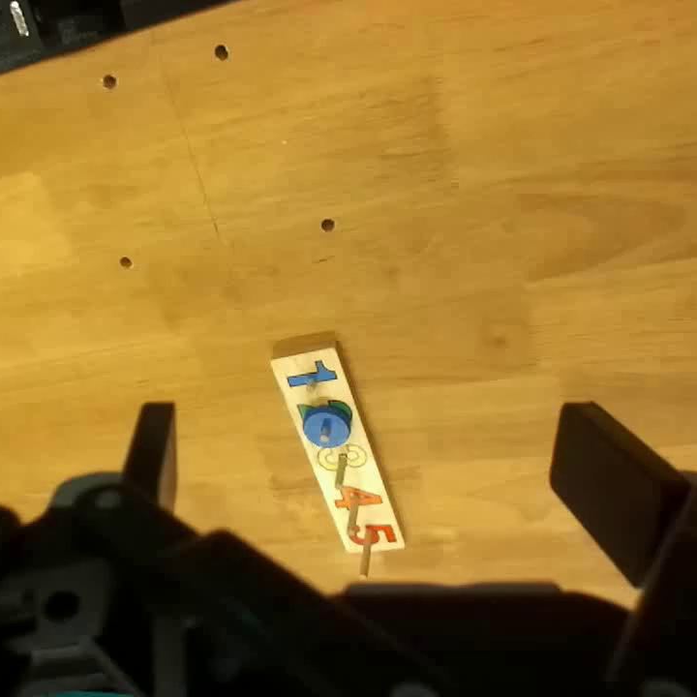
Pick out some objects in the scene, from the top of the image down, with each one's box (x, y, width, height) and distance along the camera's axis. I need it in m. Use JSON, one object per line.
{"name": "wooden number peg board", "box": [271, 342, 134, 212], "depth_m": 0.555}
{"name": "blue disc", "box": [303, 407, 47, 41], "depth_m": 0.555}

